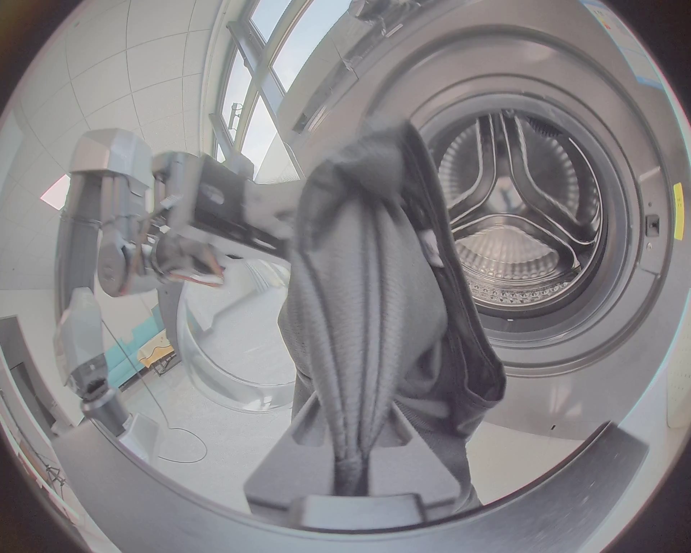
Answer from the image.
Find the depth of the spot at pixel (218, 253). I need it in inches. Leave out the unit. 4.3
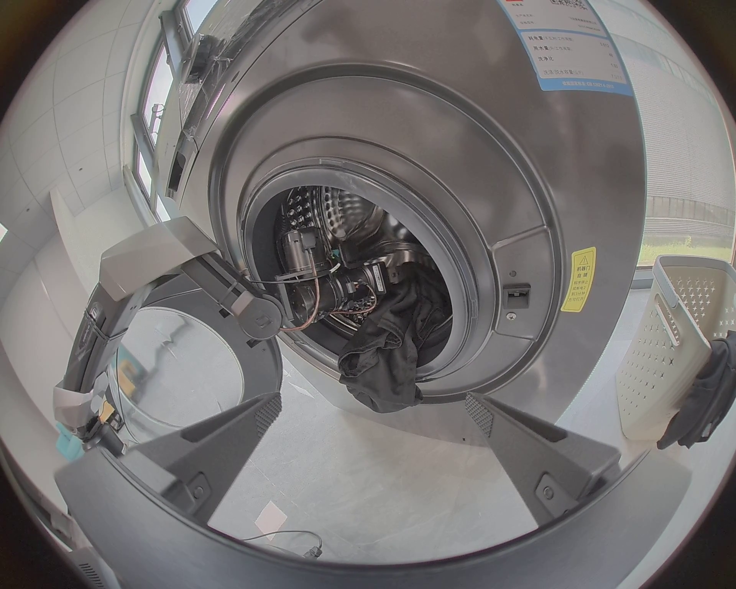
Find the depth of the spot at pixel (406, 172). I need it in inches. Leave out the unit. 4.8
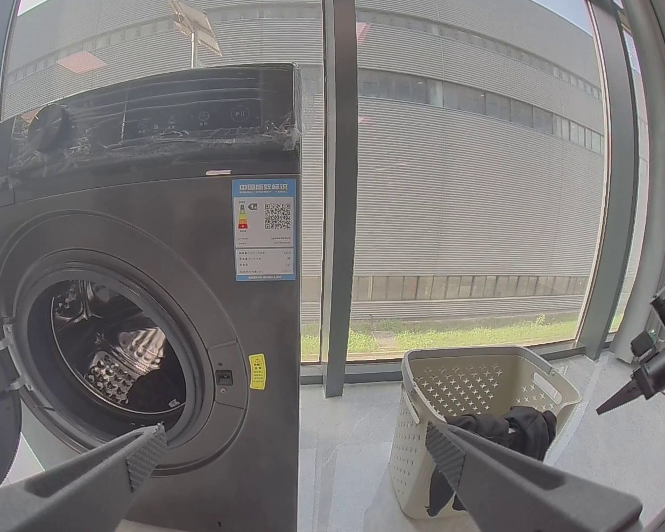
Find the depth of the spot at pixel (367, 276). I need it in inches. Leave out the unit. 40.6
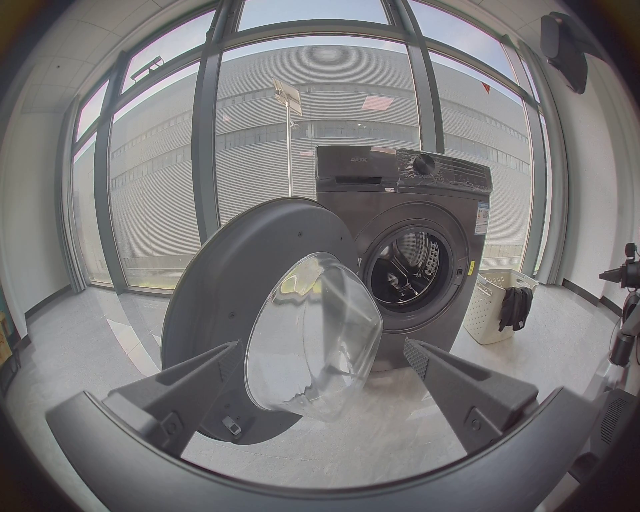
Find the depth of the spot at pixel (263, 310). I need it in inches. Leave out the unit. 7.6
